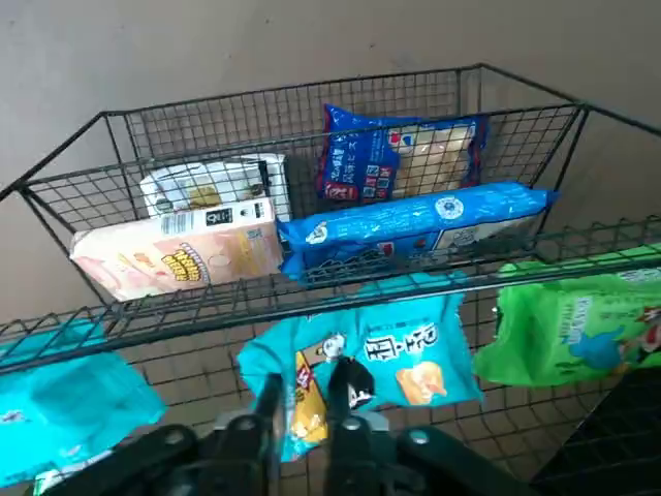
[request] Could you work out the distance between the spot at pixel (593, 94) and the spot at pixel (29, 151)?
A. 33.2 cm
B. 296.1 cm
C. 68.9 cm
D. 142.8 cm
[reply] C
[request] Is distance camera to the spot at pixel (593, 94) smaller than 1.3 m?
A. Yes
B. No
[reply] A
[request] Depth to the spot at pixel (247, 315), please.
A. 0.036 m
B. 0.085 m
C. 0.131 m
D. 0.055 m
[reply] C
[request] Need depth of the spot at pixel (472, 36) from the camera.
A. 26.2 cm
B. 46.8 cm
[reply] B
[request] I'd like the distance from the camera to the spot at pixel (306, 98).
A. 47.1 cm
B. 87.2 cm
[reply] A
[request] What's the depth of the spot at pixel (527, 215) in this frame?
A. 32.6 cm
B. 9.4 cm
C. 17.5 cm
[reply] A
